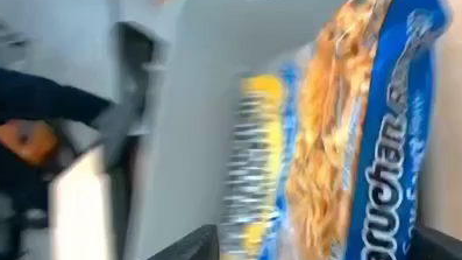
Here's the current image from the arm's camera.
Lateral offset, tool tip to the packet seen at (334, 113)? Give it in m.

right: 0.007 metres

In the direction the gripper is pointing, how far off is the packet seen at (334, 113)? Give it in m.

0.018 metres

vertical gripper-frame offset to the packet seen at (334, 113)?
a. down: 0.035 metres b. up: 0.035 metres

b

